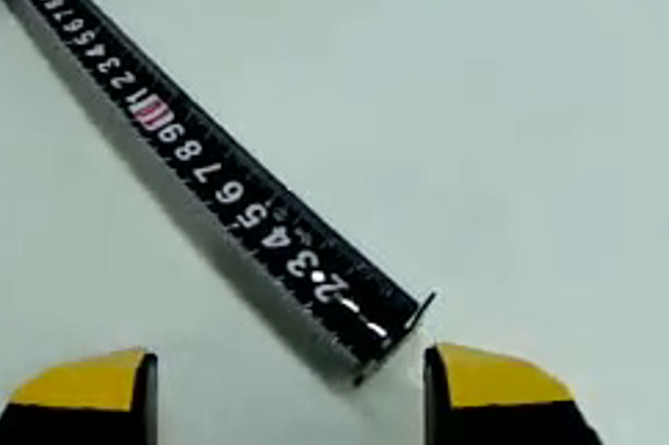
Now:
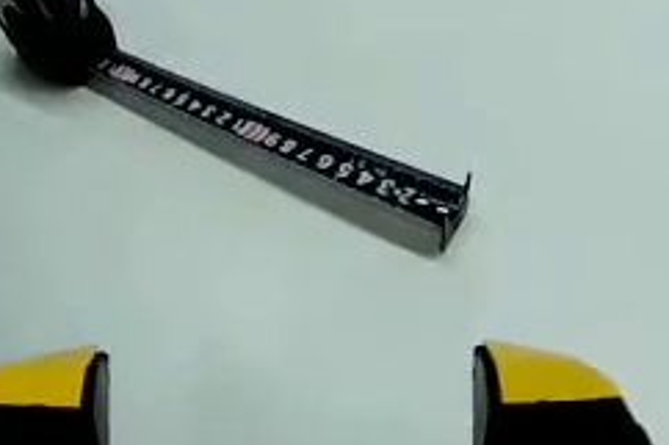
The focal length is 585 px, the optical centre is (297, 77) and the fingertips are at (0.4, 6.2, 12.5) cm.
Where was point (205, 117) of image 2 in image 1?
[101, 73]
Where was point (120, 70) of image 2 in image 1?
out of view
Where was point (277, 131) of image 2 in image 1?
[183, 122]
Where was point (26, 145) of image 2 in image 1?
out of view
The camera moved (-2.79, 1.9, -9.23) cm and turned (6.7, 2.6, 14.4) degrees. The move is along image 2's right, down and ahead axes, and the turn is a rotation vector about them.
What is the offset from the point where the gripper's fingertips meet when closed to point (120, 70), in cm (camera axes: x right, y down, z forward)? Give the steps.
Same point in image 1: out of view, so can't triangulate
Depth ≈ 32.6 cm
Right of the camera ≈ -10.2 cm
Down from the camera ≈ -0.4 cm
Offset = (right, down, depth) - fingertips = (-10.2, -0.4, 32.6) - (0.4, 6.2, 12.5) = (-10.6, -6.6, 20.1) cm
If I closed now, would that point be between the fingertips? no
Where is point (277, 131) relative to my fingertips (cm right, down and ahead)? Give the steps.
Same point in image 1: (183, 122)
Lens distortion: small
Corrected for the turn = (183, 122) rotated by (-6.7, -2.6, -14.4) degrees = (177, 223)
Shift in x = 177 - 277 = -100 px
Pixels from centre = 177 - 297 = -120 px
Depth = (focal length * move right - pixels from centre * move ahead) / shift = (585 * (-2.79) - (-120) * (-9.23)) / (-100) = (-1632.15 - 1107.6) / (-100) = -2739.75 / (-100) = 27.4 cm
Right of the camera = (x - centre x) * depth / focal length = (277 - 297) * 27.4 / 585 = -0.9 cm
Down from the camera = (y - centre y) * depth / focal length = (131 - 77) * 27.4 / 585 = 2.5 cm
Offset = (right, down, depth) - fingertips = (-0.9, 2.5, 27.4) - (0.4, 6.2, 12.5) = (-1.3, -3.7, 14.9) cm
If I closed now, would that point be between the fingertips? no
